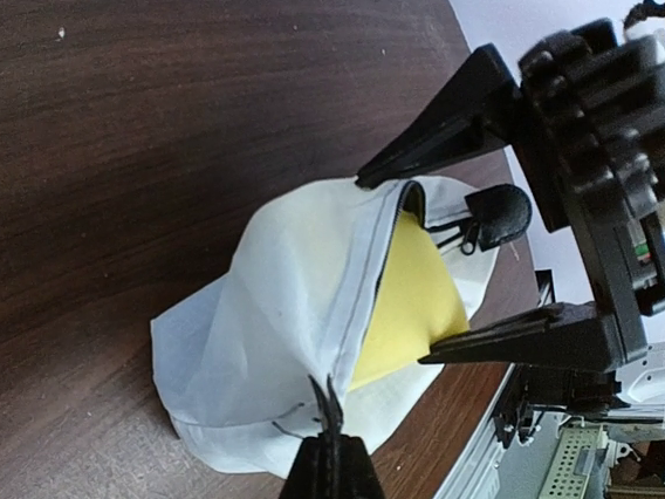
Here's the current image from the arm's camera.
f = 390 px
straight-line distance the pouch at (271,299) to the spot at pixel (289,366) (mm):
21
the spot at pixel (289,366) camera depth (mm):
109
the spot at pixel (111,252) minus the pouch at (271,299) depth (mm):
36
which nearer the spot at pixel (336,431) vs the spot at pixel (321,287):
spot at pixel (336,431)
